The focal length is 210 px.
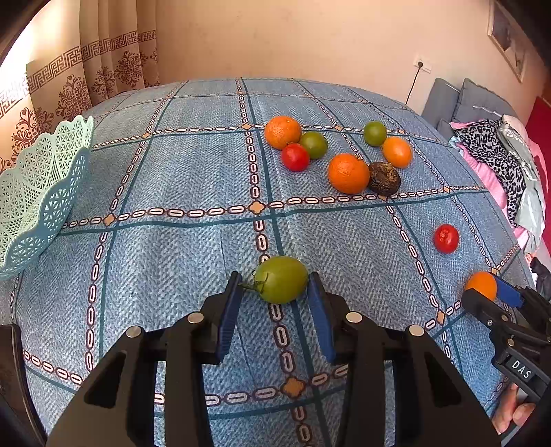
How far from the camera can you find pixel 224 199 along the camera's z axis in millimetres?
165

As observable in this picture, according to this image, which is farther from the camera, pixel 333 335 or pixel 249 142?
pixel 249 142

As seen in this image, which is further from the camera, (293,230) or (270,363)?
(293,230)

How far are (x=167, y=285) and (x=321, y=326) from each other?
94 mm

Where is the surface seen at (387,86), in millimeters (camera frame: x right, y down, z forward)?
(702, -856, 953)

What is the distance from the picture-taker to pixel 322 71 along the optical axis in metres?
0.884

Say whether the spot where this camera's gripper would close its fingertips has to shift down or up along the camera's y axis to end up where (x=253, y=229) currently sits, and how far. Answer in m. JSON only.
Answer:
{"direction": "up", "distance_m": 0.032}

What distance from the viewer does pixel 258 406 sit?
3.30 inches

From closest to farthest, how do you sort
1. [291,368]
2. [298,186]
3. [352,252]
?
1. [291,368]
2. [352,252]
3. [298,186]

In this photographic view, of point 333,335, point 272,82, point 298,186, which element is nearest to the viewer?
point 333,335

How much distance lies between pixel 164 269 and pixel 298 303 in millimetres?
88

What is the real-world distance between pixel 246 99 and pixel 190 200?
8.70 inches

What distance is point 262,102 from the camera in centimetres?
28.5

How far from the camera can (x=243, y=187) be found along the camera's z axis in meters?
0.176

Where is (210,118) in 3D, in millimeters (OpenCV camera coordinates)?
(-82, -139, 244)

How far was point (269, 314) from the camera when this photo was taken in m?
0.118

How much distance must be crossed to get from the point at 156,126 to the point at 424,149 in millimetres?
402

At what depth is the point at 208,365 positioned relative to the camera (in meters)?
0.095

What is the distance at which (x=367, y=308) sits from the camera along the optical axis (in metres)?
0.124

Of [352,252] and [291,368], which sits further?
[352,252]

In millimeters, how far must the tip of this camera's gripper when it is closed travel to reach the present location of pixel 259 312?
22

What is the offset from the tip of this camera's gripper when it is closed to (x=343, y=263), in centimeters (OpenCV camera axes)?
(5.0, -0.8, 1.3)

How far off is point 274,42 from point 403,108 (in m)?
0.765

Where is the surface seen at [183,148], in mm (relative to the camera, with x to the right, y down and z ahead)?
(-94, -81, 199)

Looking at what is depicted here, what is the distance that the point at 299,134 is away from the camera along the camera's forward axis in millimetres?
203

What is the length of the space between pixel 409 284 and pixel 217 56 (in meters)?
1.120

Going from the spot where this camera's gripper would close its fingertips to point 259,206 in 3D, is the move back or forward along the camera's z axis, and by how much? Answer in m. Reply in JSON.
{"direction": "forward", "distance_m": 0.035}
